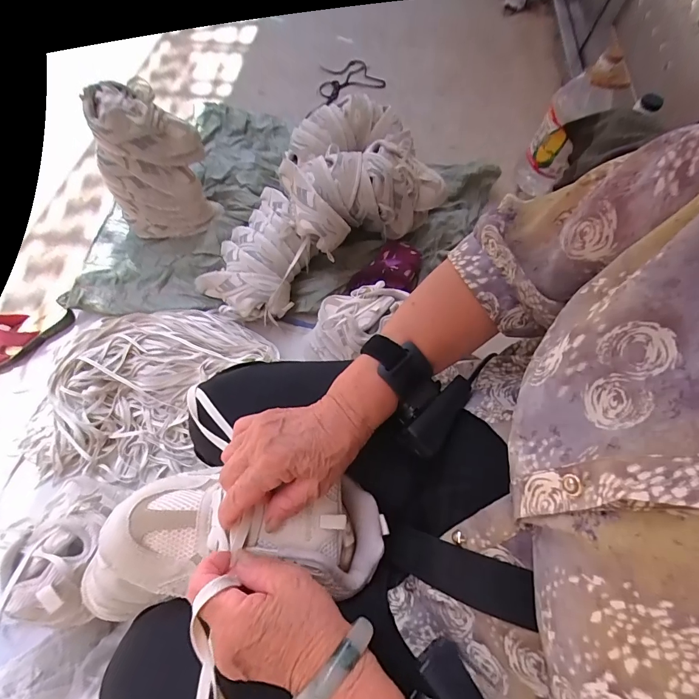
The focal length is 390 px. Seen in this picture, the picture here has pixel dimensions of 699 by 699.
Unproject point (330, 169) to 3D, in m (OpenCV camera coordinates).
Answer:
(-0.042, -0.391, 0.843)

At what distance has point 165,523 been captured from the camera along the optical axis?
309 mm

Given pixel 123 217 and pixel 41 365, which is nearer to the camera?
pixel 41 365

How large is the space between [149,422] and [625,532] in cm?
79.0

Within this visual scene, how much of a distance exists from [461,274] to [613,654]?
23.1 centimetres

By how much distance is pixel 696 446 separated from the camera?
15.5 centimetres

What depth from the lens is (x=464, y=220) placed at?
41.51 inches

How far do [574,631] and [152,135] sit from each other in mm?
1034

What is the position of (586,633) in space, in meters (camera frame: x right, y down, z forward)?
(0.102, 0.122, 0.166)

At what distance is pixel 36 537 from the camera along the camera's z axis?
0.49 m

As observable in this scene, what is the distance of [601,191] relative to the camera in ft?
0.78

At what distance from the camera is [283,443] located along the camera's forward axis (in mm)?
283

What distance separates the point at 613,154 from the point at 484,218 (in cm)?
78.1

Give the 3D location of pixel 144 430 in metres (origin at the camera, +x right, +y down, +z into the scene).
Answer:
(-0.402, 0.158, 0.759)

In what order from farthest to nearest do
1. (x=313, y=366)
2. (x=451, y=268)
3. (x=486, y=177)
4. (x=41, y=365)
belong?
(x=486, y=177)
(x=41, y=365)
(x=313, y=366)
(x=451, y=268)

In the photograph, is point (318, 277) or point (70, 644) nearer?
point (70, 644)

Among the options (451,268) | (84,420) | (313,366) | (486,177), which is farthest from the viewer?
(486,177)

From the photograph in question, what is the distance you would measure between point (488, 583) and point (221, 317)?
2.487 ft

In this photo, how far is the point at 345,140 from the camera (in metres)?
1.06

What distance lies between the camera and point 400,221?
99.2cm

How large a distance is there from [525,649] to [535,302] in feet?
0.71

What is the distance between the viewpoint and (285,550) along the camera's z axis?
29.8 cm

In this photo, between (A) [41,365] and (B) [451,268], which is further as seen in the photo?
(A) [41,365]
